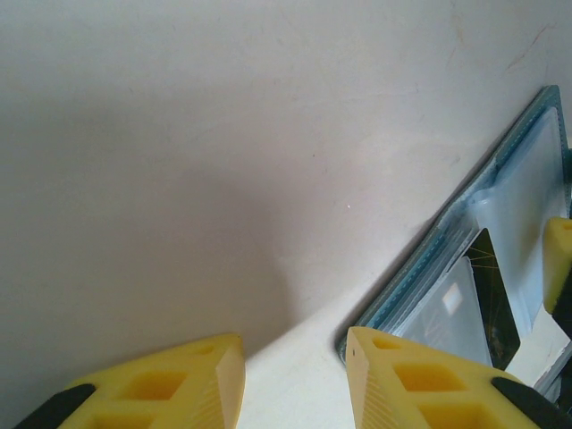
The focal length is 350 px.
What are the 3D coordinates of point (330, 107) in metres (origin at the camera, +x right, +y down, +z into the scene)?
(0.011, -0.028, 0.092)

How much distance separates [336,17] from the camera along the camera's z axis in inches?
3.44

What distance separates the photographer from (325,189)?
9.7cm

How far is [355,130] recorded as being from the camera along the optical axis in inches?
3.89

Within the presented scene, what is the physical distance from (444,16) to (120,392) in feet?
0.437

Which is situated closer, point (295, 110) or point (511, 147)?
point (295, 110)

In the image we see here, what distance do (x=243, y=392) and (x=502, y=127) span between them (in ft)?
0.470

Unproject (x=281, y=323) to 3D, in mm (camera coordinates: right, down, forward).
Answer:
(-1, 31, 97)

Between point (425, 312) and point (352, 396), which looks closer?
point (352, 396)

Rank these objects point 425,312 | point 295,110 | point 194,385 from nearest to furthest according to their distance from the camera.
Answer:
point 194,385 → point 295,110 → point 425,312

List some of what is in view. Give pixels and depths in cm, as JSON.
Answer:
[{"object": "dark credit card", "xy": [496, 294], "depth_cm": 16.9}]

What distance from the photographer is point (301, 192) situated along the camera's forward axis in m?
0.092

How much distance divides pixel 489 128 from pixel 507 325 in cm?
11.0

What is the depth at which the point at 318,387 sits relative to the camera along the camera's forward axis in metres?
0.112

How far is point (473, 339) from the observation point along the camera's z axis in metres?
0.164

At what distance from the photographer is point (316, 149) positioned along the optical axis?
92mm

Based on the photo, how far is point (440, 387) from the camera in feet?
0.229
